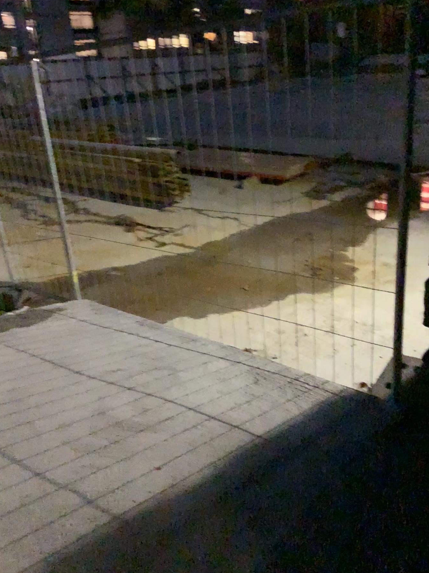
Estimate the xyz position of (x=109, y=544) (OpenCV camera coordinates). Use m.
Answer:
(-0.36, 0.88, 1.77)

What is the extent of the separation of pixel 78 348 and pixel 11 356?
425 millimetres

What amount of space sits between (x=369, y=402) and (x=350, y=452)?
1.17ft

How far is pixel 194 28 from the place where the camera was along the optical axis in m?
2.41

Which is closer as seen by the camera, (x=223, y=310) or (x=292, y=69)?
(x=292, y=69)

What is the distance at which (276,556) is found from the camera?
5.39 feet

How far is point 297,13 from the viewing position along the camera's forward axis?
81.6 inches

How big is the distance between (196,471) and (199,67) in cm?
186

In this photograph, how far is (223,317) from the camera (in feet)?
12.5

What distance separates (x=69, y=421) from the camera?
97.0 inches

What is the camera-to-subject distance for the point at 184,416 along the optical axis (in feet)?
7.87

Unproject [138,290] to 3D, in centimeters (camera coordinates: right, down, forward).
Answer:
(-66, 4, 447)

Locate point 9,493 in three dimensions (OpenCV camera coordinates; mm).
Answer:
(-822, 827, 2063)

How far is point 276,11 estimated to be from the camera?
212 centimetres

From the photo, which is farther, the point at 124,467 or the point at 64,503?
the point at 124,467

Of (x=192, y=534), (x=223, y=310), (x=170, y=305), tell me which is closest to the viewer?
(x=192, y=534)

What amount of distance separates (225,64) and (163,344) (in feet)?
5.20

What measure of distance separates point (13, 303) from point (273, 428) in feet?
8.73

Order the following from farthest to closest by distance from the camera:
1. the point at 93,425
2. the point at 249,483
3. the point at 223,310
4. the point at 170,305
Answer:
the point at 170,305
the point at 223,310
the point at 93,425
the point at 249,483

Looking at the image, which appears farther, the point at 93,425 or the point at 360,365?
the point at 360,365

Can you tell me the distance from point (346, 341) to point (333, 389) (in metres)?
0.79

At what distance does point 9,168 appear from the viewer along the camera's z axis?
153 inches

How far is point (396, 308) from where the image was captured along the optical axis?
2.46 m
